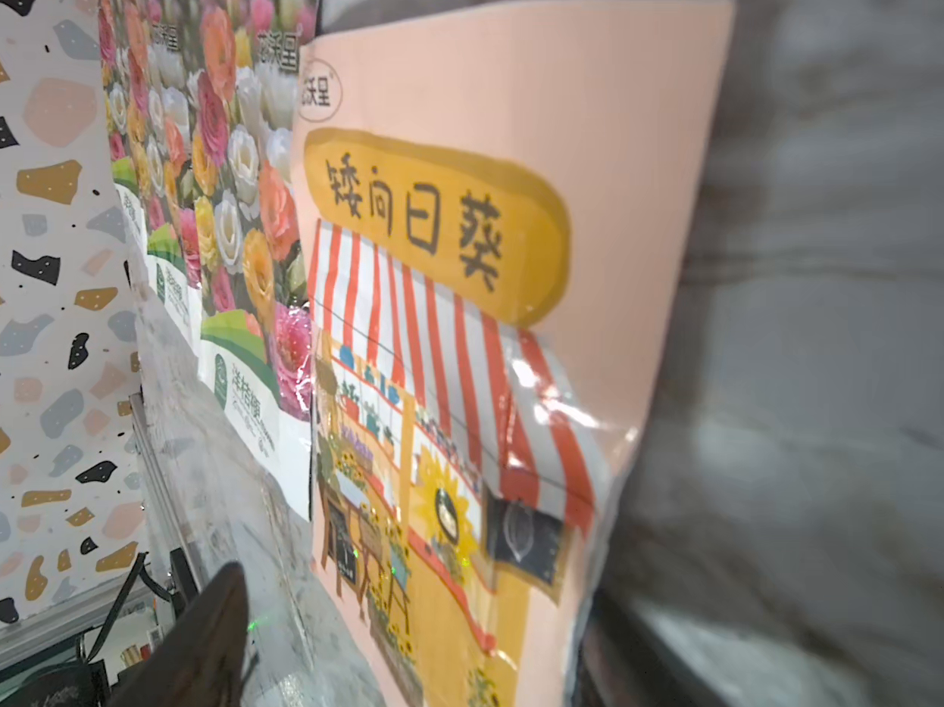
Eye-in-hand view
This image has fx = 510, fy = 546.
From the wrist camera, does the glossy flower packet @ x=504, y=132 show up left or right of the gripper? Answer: right
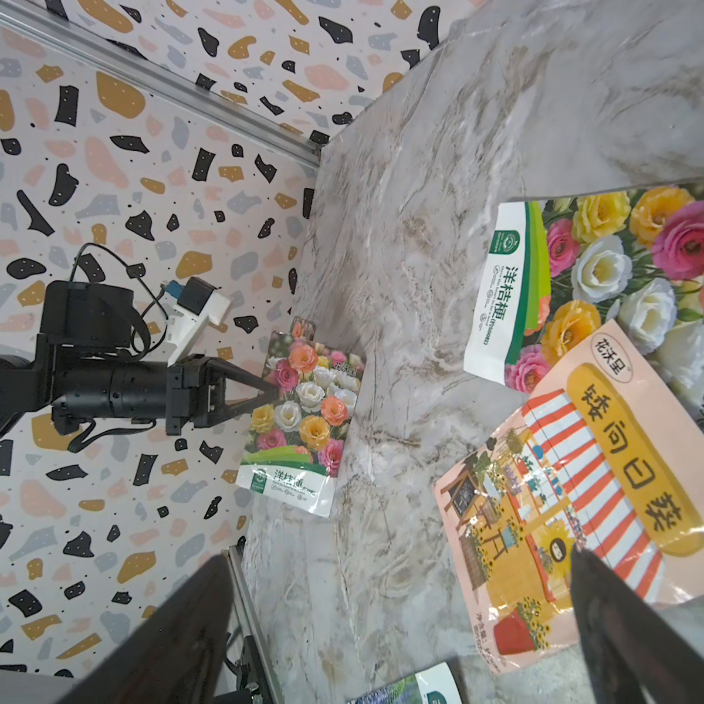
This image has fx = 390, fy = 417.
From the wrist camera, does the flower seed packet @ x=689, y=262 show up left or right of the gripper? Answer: right
